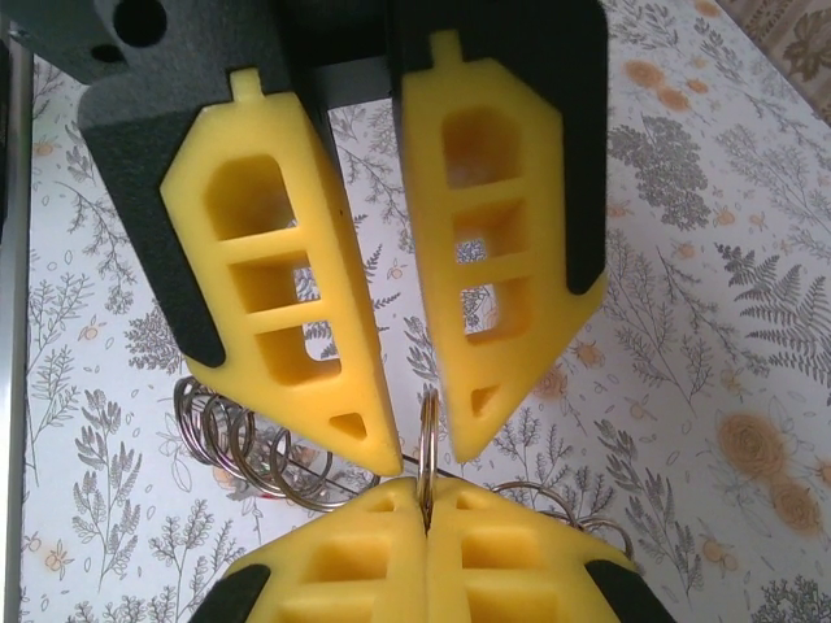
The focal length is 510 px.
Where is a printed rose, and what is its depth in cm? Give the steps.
Position in the image: (748, 438)
Opposite edges: (751, 414), (751, 475)
Size in the image = 475 - 414 = 61 px
Actual size ≈ 4.1 cm
Depth = focal length × actual size / size in the image = 510 × 4.1 / 61 = 34.3 cm
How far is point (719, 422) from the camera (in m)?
0.338
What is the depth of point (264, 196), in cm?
8.0
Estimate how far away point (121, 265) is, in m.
0.347
